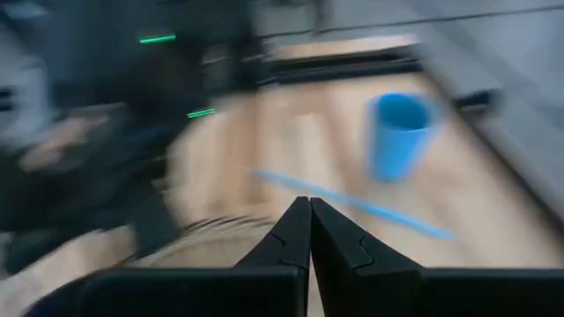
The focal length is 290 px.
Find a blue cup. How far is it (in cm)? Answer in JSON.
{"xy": [400, 114], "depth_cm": 38.4}
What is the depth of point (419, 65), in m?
0.596
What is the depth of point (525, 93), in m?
1.888
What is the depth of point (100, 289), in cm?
3.5
